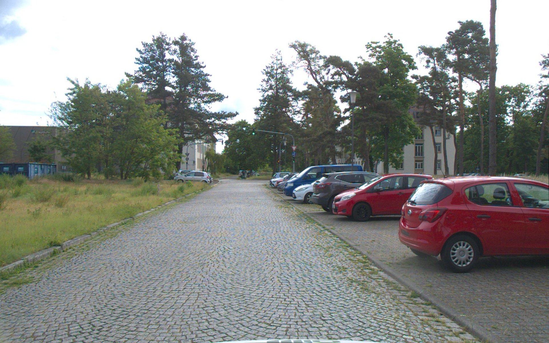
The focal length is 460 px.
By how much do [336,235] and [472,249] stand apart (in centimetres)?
460

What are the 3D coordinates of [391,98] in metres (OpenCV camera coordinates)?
(14.56, -8.66, 59.92)

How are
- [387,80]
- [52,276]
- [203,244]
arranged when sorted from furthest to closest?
[387,80] > [203,244] > [52,276]

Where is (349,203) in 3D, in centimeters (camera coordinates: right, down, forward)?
(230, 109, 1505)

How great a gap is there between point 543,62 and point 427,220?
252ft

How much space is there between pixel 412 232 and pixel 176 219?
9.13 metres

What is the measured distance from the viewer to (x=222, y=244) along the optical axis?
31.7 ft

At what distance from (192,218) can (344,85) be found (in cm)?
3686

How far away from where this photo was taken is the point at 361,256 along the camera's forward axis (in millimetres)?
8996

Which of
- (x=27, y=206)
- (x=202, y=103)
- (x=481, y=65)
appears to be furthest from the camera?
(x=202, y=103)

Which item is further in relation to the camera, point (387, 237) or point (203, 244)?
point (387, 237)

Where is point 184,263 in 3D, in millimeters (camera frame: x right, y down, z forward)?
(-1563, 1491, 7603)

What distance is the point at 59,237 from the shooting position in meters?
9.63

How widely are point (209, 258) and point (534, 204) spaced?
17.9ft

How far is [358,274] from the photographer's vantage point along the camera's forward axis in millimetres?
7291

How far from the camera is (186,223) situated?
14031mm

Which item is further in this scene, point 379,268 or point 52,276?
point 379,268

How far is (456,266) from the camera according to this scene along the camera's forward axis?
7.37 metres

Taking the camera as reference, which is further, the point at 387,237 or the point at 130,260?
the point at 387,237

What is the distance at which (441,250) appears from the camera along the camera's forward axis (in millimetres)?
7415

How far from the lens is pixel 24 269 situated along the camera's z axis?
7.71 meters

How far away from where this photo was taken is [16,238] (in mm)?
9195

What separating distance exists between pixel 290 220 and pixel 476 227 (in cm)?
803
